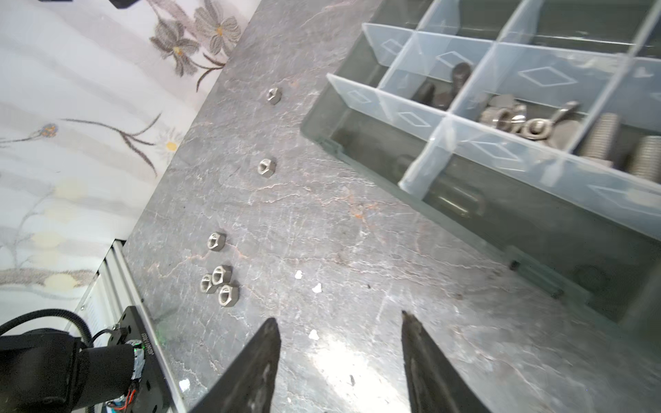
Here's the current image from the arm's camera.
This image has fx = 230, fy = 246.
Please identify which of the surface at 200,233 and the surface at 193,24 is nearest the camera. Depth-wise, of the surface at 200,233 and the surface at 193,24, the nearer is the surface at 200,233.
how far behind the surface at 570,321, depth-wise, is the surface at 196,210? The surface at 196,210 is farther from the camera than the surface at 570,321 by 26.3 cm.
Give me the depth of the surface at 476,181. From the lens, the surface at 476,181 is about 20.4 cm away.
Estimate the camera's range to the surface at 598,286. The depth of the surface at 598,286 is 14.9 cm.
